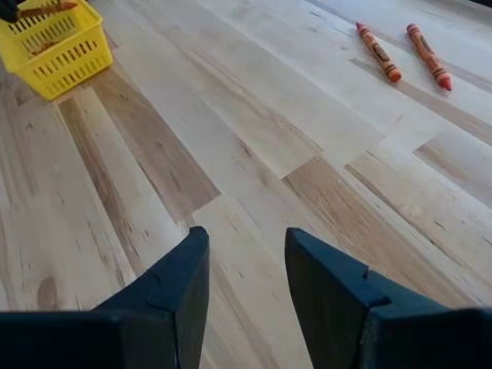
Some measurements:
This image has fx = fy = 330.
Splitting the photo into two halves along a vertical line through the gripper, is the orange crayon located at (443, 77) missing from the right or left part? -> left
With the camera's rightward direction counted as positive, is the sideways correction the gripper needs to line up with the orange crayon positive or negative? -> positive
